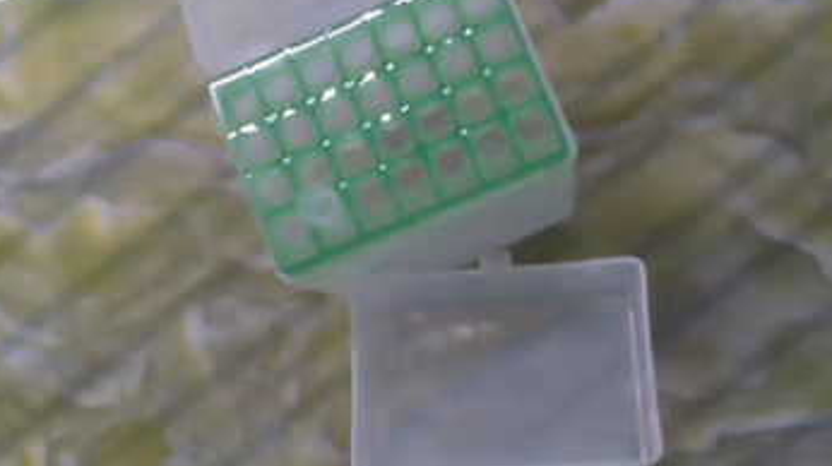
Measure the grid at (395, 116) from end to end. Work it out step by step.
Actual size: about 12.0 cm
Edge pixels: (245, 179), (531, 60)
Size in pixels = sqrt((531 - 245)^2 + (179 - 60)^2) = 310 px
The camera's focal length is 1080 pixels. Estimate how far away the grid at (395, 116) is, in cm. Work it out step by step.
Distance = focal length * actual size / size in pixels = 1080 * 12.0 / 310 = 41.8 cm
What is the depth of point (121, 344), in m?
0.566
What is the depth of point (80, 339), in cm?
56.6
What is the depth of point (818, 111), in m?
0.541
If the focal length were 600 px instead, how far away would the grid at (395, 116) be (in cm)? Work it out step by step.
Distance = focal length * actual size / size in pixels = 600 * 12.0 / 310 = 23.2 cm
